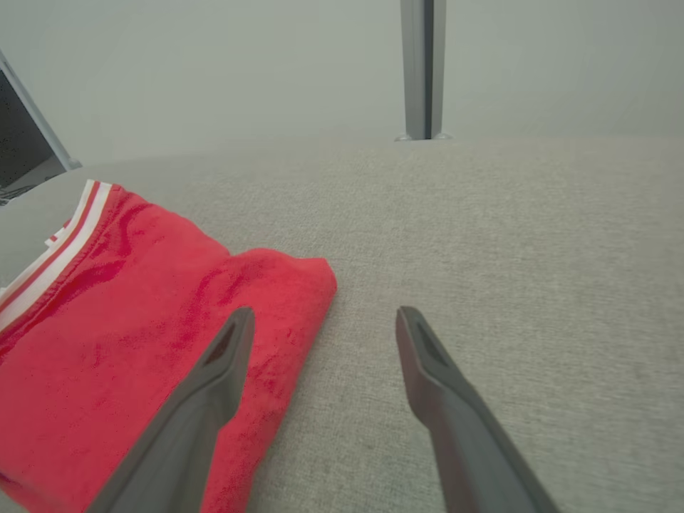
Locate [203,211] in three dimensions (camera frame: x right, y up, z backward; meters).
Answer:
(-0.128, 0.041, -0.315)

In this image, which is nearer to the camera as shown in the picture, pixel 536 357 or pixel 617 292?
pixel 536 357

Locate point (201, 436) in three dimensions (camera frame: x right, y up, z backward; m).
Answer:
(-0.028, -0.036, -0.065)

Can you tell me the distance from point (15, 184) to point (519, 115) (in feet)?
6.77

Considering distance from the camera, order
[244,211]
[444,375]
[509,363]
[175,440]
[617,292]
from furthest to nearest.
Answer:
[244,211], [617,292], [509,363], [444,375], [175,440]

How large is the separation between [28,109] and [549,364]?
1.32 m

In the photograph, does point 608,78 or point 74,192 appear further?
point 608,78

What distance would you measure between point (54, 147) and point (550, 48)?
4.104 feet

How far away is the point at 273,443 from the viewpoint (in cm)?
15.0

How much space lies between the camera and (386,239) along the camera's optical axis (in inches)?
9.59

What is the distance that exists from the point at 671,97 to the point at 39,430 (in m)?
0.82

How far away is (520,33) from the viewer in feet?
1.85

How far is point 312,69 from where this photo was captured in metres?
0.68

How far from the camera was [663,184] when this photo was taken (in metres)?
0.25

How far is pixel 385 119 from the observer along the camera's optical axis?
2.314 feet

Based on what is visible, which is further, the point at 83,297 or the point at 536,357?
the point at 83,297

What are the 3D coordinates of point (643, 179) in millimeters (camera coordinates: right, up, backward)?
(214, 55, -263)

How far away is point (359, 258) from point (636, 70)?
59.9 cm

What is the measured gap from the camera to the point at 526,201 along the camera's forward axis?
259 mm

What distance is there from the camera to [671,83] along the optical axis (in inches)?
21.49

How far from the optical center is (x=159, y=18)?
0.69 m

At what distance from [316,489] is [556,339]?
0.423 feet

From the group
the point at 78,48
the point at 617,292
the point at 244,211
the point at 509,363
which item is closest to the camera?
the point at 509,363
